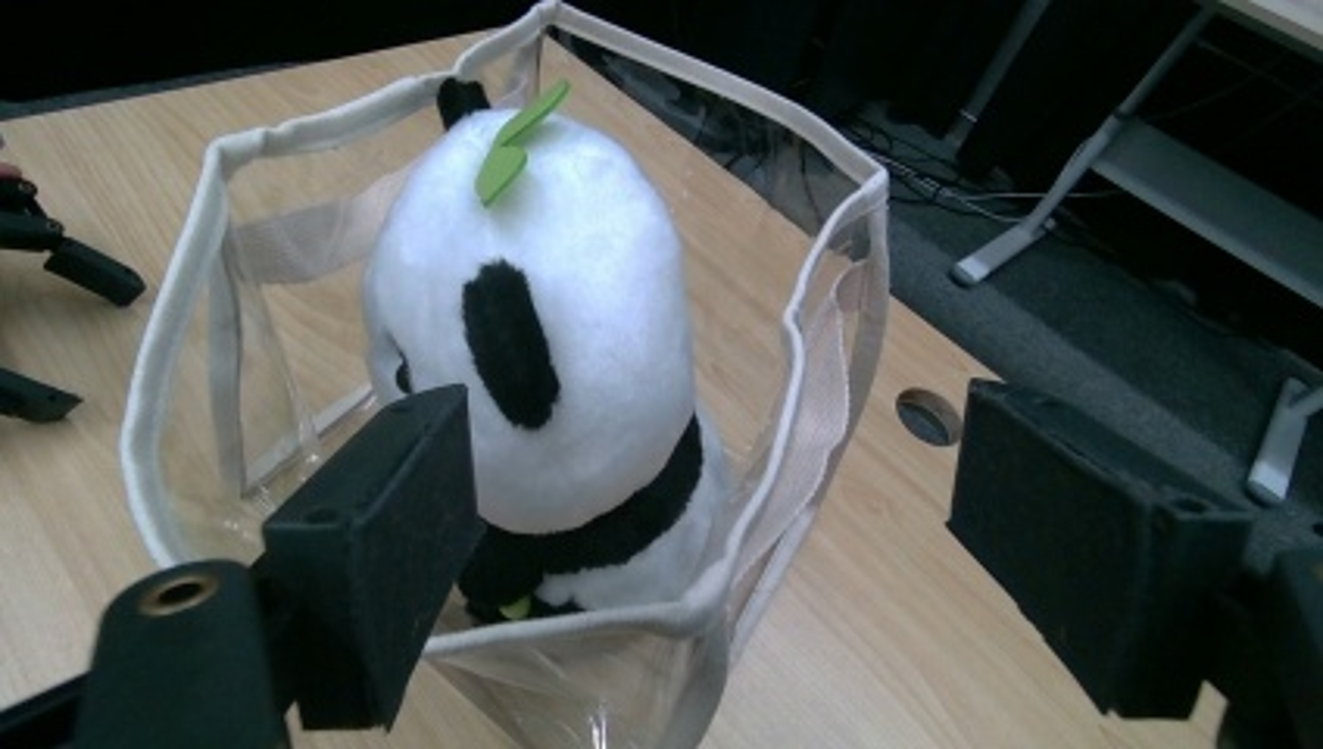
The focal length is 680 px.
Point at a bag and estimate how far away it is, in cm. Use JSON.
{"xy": [244, 329], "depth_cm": 23.4}
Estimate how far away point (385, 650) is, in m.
0.069
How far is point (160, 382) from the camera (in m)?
0.153
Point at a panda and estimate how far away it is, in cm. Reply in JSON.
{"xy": [525, 304], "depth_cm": 16.0}
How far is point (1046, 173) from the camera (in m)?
1.926
